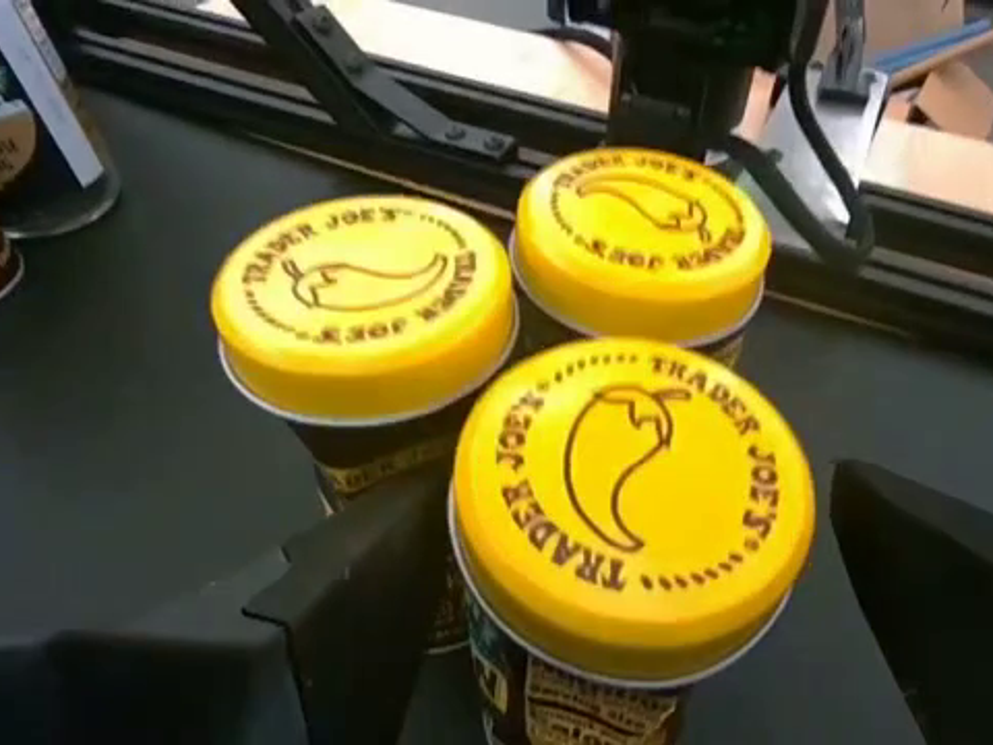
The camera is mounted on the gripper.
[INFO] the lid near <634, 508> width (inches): 1.8
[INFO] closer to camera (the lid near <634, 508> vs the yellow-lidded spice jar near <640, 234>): lid
